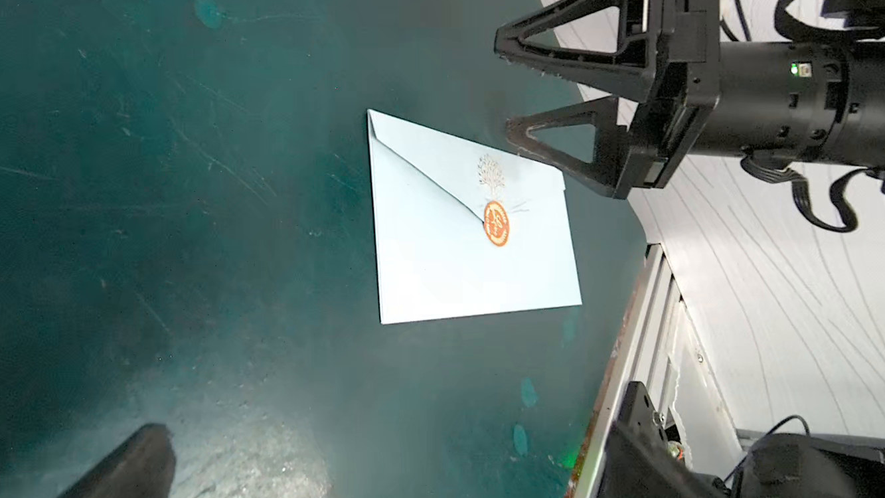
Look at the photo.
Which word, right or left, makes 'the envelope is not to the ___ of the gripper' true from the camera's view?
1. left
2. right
1
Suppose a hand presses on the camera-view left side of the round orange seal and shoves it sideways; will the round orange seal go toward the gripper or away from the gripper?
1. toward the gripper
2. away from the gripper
2
